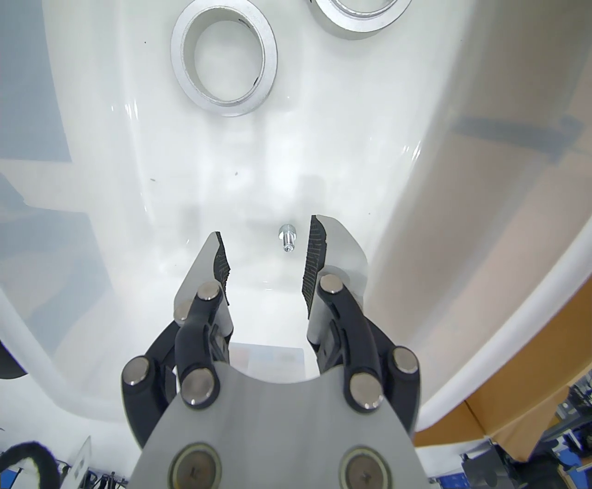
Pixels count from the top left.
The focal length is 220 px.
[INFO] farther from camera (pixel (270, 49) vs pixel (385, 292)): Pixel (385, 292).
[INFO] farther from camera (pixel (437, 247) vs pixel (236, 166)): Pixel (236, 166).
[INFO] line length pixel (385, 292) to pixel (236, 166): 138 mm.
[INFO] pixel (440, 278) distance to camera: 113 mm.
